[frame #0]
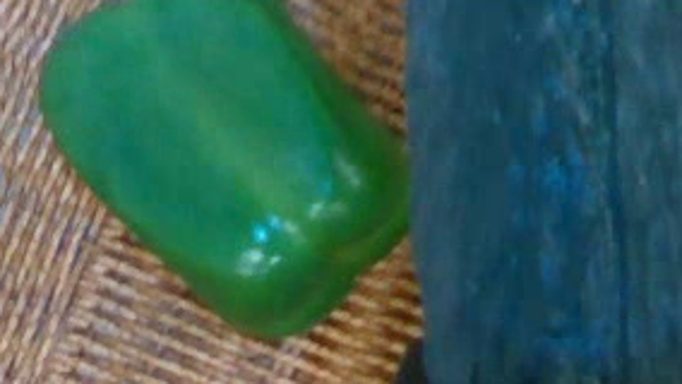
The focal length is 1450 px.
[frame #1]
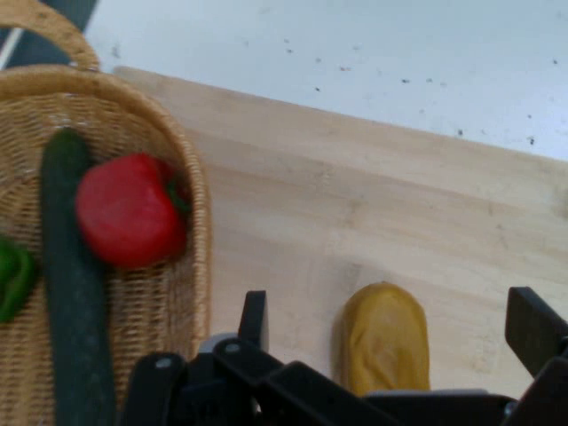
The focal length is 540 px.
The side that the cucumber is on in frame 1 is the left.
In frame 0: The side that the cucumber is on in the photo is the right.
